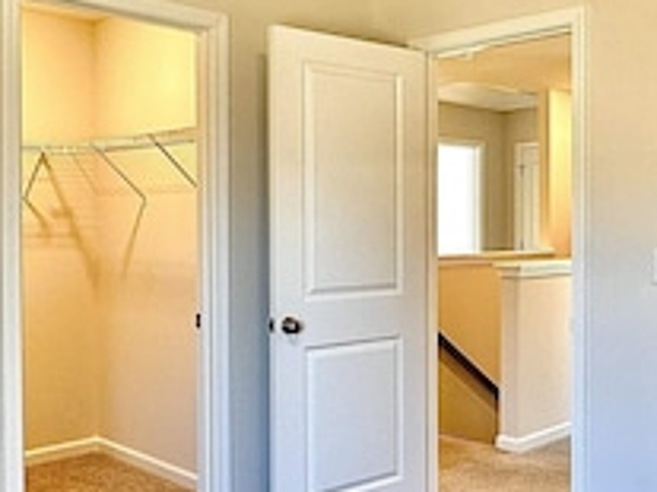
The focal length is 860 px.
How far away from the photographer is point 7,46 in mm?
2747

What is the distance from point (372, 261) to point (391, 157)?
0.44 metres

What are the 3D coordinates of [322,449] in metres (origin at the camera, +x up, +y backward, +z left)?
(-0.79, -3.37, 0.01)

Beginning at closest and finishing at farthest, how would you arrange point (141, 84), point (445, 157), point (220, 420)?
point (220, 420), point (141, 84), point (445, 157)

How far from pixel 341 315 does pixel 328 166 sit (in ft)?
1.92

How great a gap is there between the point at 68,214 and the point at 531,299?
8.62 feet

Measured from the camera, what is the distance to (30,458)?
475cm

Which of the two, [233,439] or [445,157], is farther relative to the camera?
[445,157]

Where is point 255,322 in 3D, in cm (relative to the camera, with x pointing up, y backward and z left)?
(-30, -345, 27)

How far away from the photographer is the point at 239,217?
3385mm

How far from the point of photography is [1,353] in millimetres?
2775

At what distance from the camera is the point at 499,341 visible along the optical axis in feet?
16.6

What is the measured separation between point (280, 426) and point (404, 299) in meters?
0.75

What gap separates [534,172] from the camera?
8.42 m

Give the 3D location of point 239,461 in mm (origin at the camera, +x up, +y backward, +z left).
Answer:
(-836, -3411, 328)

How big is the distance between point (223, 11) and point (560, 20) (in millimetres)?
1264

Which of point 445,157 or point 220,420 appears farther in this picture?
point 445,157

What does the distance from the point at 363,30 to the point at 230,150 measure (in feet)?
3.13

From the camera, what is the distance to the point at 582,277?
305 centimetres

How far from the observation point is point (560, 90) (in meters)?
6.34

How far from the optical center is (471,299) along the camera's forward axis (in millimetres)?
5578

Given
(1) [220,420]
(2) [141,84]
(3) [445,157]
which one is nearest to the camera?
(1) [220,420]
